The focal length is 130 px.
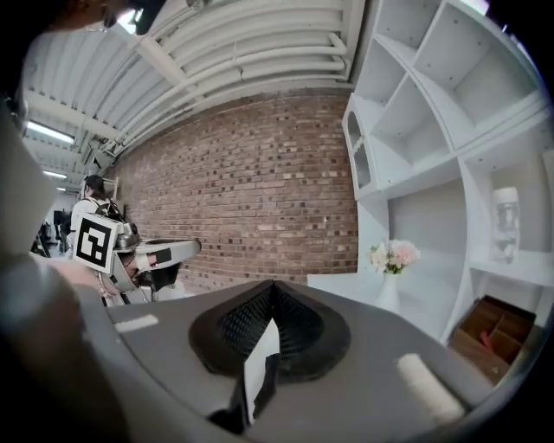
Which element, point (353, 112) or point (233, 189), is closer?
point (353, 112)

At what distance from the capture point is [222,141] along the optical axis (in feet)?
3.73

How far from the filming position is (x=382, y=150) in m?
0.52

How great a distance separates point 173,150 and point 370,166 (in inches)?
76.34

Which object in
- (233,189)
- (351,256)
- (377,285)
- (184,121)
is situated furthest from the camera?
(184,121)

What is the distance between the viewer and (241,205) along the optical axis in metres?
1.07

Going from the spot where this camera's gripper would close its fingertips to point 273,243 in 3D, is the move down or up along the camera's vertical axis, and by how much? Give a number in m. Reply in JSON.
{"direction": "down", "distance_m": 0.154}

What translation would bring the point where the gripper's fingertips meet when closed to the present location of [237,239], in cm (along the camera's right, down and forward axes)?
(-29.6, 13.2, 96.2)

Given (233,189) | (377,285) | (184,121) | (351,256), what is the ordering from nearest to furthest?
(377,285)
(351,256)
(233,189)
(184,121)

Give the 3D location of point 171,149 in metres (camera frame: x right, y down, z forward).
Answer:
(-1.267, -0.849, 1.275)

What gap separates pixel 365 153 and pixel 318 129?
0.57 m

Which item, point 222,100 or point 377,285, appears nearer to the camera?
point 377,285

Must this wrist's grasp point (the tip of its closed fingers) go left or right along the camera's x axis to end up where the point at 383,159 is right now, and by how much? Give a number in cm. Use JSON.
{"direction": "right", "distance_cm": 56.6}

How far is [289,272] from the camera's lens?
38.48 inches

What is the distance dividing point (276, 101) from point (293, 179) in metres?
0.87

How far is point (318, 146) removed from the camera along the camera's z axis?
97.1 cm

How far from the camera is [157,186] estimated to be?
4.235 ft

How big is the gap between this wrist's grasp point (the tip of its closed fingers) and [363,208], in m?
0.91

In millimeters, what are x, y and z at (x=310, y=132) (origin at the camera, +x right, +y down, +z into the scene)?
(315, -726, 987)

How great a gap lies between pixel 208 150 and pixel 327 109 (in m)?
1.23

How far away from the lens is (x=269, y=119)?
1058 mm

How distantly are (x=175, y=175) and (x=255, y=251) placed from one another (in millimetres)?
1238

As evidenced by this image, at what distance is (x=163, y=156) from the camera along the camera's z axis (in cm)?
130.2

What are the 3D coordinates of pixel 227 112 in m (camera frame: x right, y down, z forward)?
(-0.503, -1.145, 1.150)

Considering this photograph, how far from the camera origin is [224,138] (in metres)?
1.14

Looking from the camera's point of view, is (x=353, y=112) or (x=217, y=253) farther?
(x=217, y=253)

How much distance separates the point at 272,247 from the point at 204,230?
651 millimetres
